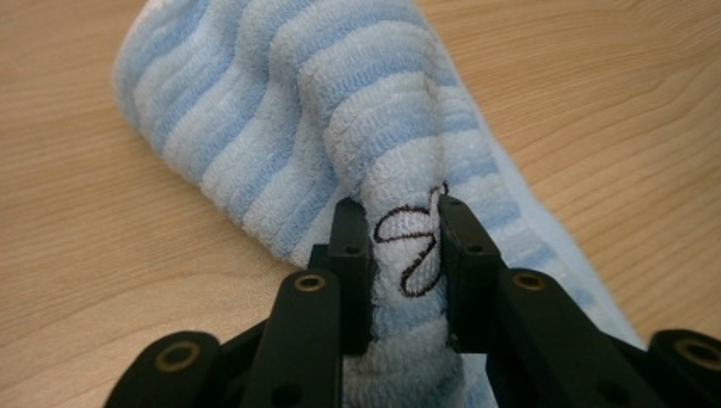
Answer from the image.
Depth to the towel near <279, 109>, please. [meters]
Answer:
0.099
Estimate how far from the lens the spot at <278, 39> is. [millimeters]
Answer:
91
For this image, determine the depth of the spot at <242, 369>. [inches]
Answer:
2.6
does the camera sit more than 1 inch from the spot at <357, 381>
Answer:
yes
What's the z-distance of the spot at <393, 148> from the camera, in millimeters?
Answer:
88
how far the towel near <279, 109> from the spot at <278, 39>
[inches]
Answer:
0.7
